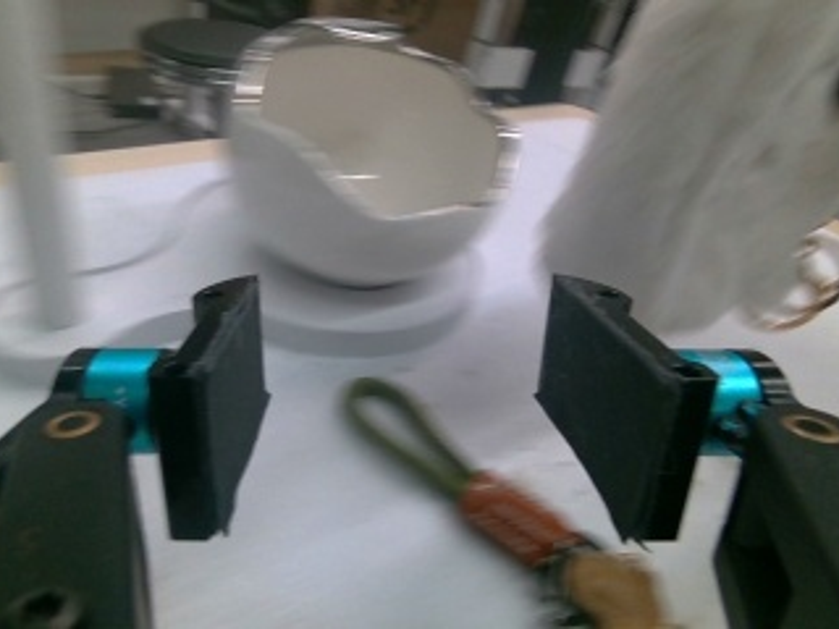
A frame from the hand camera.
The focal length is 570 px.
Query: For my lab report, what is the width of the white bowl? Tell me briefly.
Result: It measures about 12.1 cm.
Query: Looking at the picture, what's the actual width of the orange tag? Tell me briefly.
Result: Something like 1.8 cm.
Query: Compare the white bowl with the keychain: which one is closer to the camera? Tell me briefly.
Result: The closer one is the keychain.
